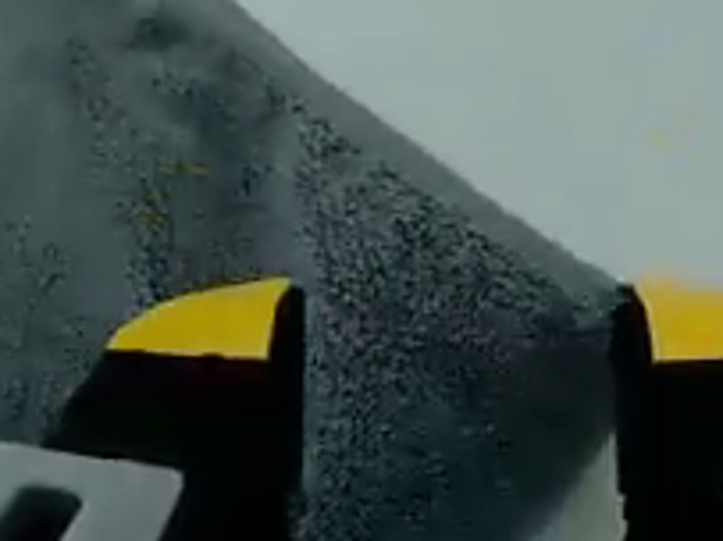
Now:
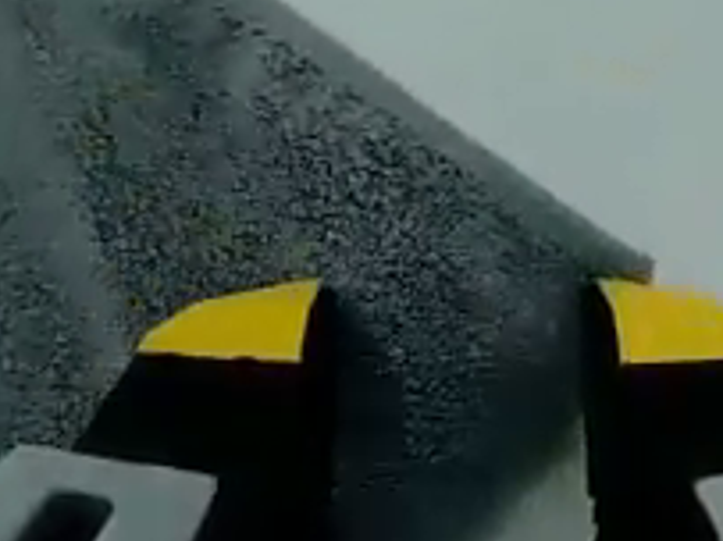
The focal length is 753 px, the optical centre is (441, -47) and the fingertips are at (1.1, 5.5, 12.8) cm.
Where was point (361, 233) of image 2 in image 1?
[391, 306]
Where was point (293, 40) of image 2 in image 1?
[332, 118]
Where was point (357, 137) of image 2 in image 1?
[389, 217]
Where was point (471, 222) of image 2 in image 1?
[500, 295]
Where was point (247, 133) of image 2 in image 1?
[287, 208]
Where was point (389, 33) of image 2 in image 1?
[423, 108]
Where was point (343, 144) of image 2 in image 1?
[376, 222]
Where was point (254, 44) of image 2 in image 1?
[294, 121]
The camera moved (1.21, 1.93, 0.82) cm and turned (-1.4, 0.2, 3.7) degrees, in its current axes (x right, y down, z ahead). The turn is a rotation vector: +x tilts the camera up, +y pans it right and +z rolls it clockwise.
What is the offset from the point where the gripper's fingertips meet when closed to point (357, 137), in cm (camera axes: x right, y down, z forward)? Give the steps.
In image 1: (389, 217)
Lens distortion: too large to triangulate
Depth: about 14.9 cm
Right of the camera = (x - centre x) * depth / focal length = (357 - 441) * 14.9 / 753 = -1.7 cm
Down from the camera = (y - centre y) * depth / focal length = (137 - (-47)) * 14.9 / 753 = 3.6 cm
Offset = (right, down, depth) - fingertips = (-1.7, 3.6, 14.9) - (1.1, 5.5, 12.8) = (-2.8, -1.9, 2.1) cm
If I closed now, would that point be between the fingertips? no
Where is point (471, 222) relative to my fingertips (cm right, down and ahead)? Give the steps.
In image 1: (500, 295)
Lens distortion: too large to triangulate
Depth: about 13.3 cm
Right of the camera: about 0.6 cm
Down from the camera: about 5.0 cm
Offset = (right, down, depth) - fingertips = (0.6, 5.0, 13.3) - (1.1, 5.5, 12.8) = (-0.5, -0.5, 0.5) cm
If I closed now, would that point be between the fingertips? maybe
